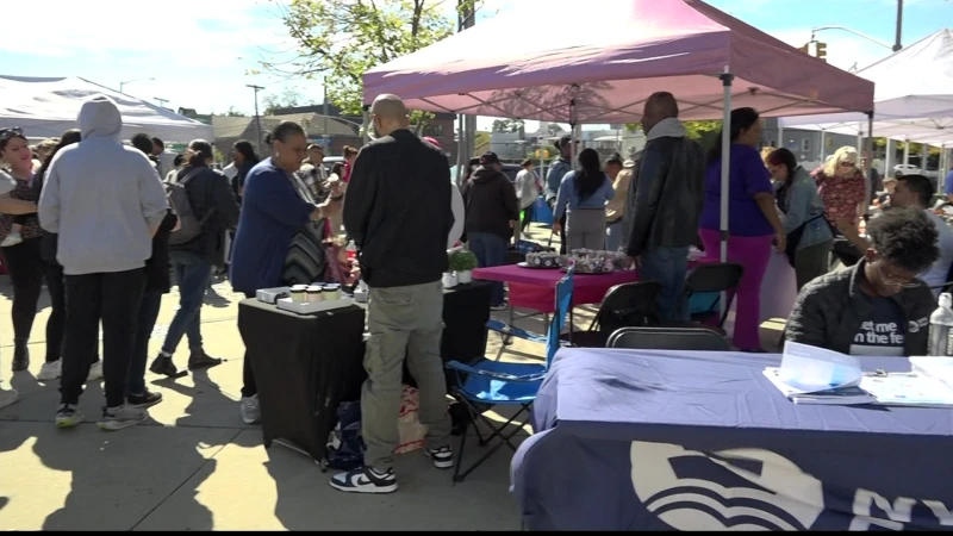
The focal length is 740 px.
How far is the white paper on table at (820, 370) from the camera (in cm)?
226.8
